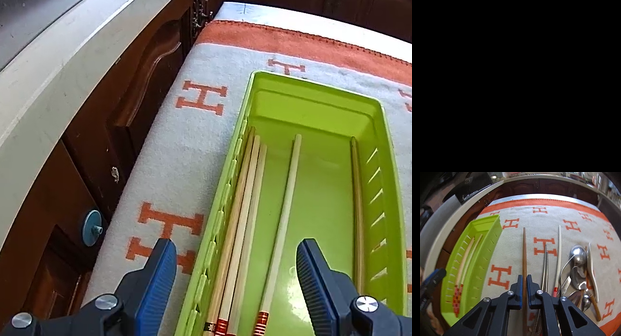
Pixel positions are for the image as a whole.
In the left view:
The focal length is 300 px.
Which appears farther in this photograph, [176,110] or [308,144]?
[176,110]

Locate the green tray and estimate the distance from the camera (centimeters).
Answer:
(311, 85), 23.2 centimeters

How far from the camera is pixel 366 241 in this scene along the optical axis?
18.3 cm

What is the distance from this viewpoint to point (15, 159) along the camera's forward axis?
0.437 ft

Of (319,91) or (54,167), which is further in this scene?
(319,91)

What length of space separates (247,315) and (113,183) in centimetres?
20.8

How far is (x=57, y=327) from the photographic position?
0.072m

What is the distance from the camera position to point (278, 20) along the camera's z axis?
41.5 centimetres

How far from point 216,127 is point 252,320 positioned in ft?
0.535

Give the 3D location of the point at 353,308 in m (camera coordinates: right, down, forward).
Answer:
(0.042, 0.040, 0.070)

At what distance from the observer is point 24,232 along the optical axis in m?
0.173

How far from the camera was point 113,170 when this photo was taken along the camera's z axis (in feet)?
1.006

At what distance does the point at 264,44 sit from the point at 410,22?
75.8 centimetres

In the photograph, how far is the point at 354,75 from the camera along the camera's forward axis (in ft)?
1.053

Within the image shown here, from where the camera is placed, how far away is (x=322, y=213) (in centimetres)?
20.5

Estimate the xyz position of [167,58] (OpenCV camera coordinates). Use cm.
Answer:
(-5.9, -16.3, 42.2)

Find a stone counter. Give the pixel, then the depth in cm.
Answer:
[17, 143], 13.3 cm

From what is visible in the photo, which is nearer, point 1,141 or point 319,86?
point 1,141

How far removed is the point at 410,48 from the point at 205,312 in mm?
527
